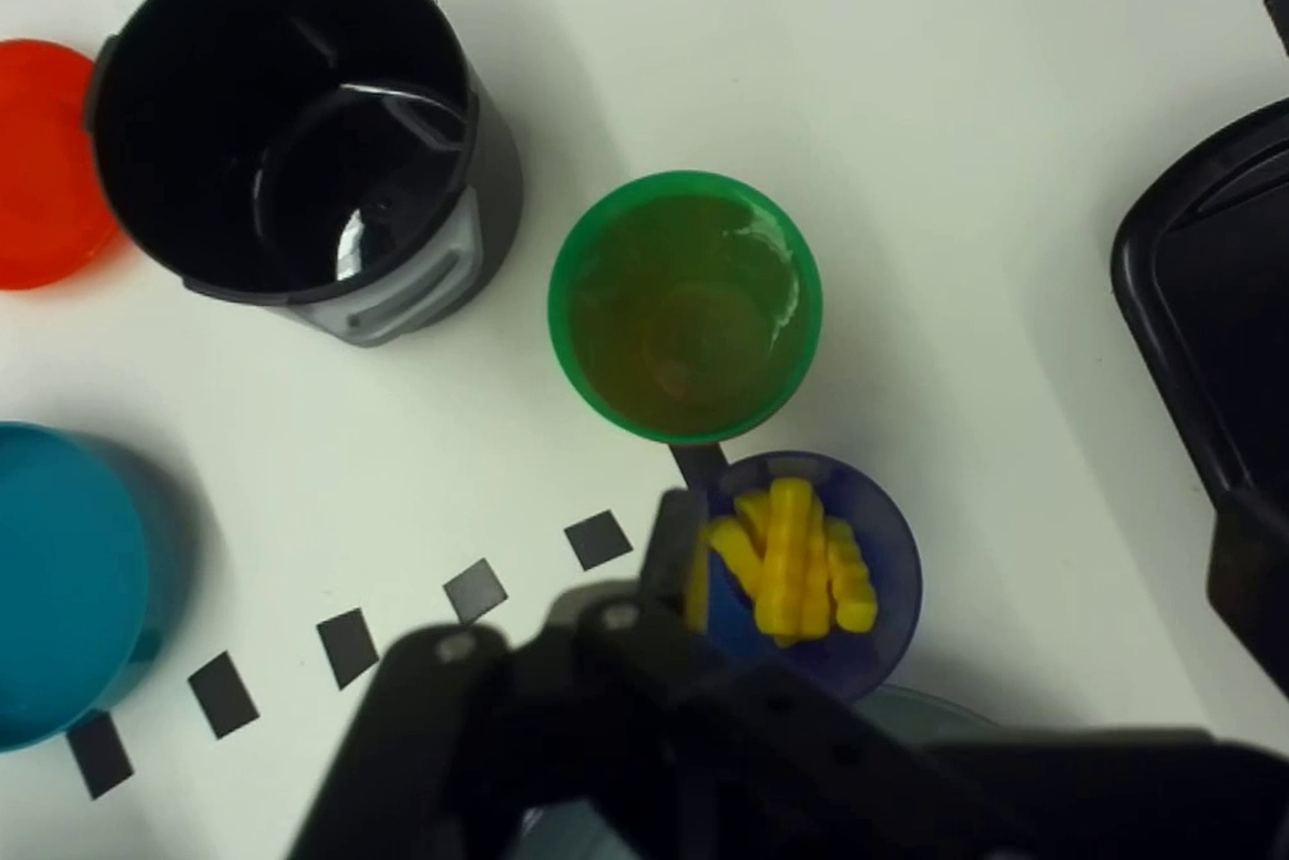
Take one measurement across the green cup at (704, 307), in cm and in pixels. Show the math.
Physical span ≈ 7.9 cm
Edges: (549, 307), (821, 307)
Apparent span = 821 − 549 = 272 px
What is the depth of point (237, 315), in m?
0.364
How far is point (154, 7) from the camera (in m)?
0.286
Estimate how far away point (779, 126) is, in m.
0.361
